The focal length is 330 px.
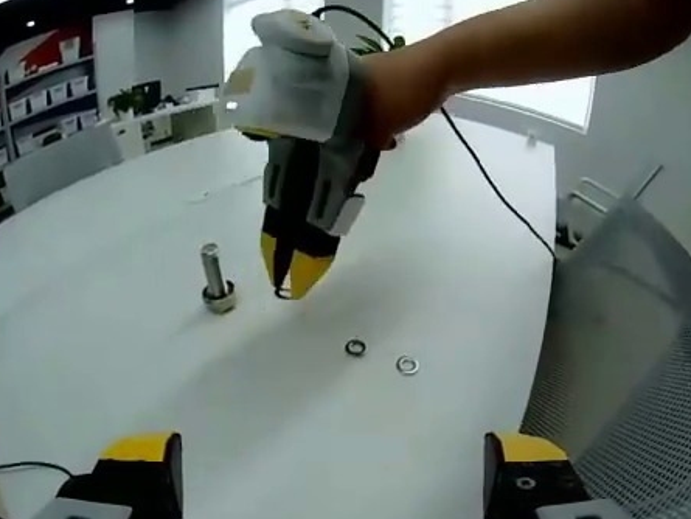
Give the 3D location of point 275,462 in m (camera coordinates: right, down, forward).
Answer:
(-0.045, 0.132, 0.182)

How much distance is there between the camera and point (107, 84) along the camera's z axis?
2.811 meters

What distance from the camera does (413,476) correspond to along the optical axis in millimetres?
179

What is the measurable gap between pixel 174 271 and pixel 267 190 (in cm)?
19.2

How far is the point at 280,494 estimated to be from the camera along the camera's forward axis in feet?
0.534

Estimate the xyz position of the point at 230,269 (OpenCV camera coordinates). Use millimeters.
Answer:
(-134, 10, 368)

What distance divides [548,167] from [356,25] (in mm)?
2613

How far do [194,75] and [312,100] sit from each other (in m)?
4.543

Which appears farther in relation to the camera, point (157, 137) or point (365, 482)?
point (157, 137)

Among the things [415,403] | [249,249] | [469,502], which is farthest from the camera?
[249,249]

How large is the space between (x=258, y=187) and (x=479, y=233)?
0.406 metres

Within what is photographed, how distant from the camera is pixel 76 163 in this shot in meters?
0.773

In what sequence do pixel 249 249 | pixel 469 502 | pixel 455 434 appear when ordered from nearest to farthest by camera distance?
pixel 469 502, pixel 455 434, pixel 249 249

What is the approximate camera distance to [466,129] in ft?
4.998

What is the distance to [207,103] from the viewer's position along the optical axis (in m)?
2.604

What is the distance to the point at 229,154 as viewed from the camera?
827 mm

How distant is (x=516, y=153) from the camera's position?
119.0cm

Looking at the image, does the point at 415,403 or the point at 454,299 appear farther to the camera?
the point at 454,299

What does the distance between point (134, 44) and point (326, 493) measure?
4856 millimetres

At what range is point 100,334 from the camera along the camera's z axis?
0.259 meters

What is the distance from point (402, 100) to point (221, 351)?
0.798ft

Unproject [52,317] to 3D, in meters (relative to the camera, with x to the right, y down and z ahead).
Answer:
(-0.343, 0.057, 0.266)

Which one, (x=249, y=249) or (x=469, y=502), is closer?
(x=469, y=502)
